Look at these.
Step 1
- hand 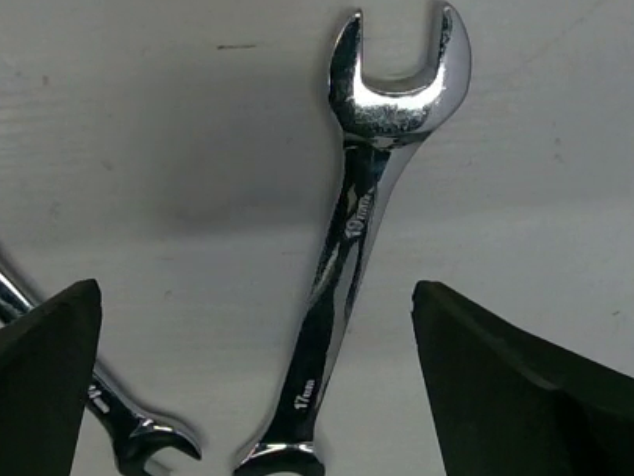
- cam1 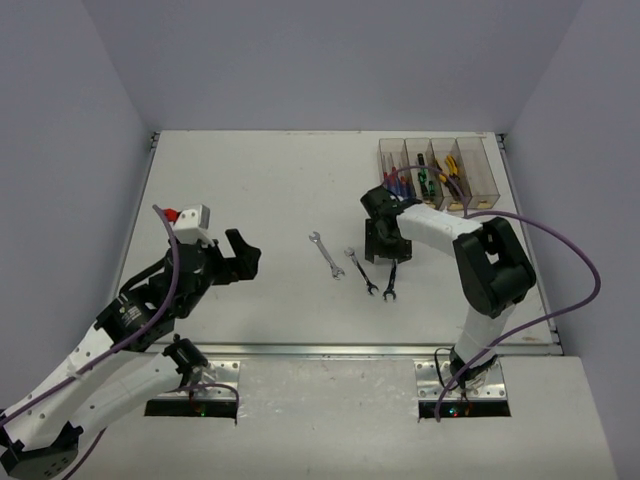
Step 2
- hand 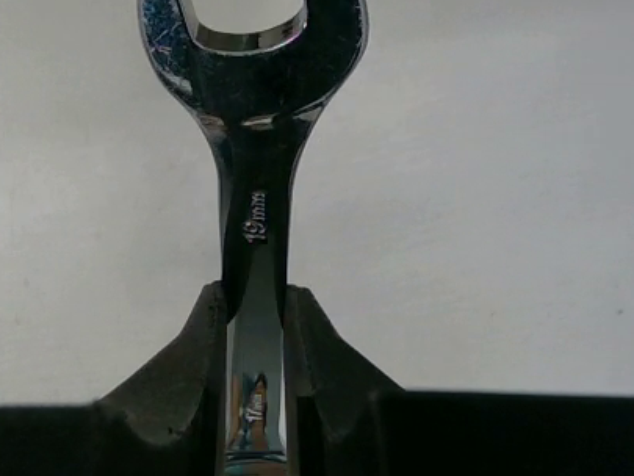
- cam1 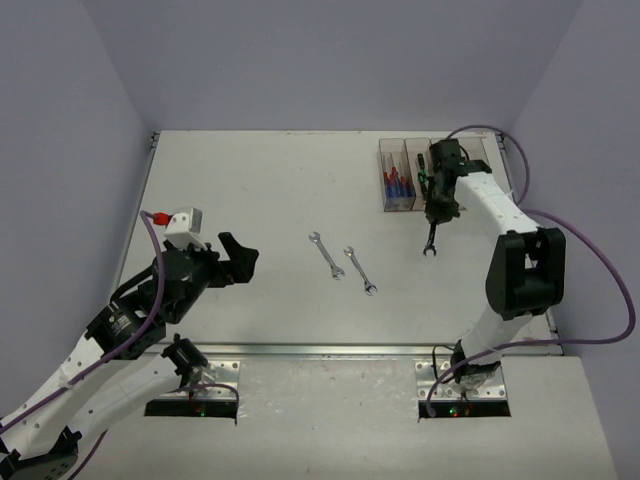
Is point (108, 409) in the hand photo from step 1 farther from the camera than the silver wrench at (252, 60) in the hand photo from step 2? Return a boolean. True
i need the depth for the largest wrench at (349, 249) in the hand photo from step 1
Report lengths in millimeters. 185
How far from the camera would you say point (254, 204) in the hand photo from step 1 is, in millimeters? 173
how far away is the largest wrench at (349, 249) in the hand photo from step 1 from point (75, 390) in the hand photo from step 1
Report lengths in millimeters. 87
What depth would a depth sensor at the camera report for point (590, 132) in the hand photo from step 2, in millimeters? 256
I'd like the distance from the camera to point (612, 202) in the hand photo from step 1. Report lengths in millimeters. 195
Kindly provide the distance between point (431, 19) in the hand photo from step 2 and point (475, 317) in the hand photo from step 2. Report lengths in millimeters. 138
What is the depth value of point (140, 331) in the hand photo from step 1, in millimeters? 188
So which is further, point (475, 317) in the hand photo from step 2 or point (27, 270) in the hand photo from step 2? point (475, 317) in the hand photo from step 2
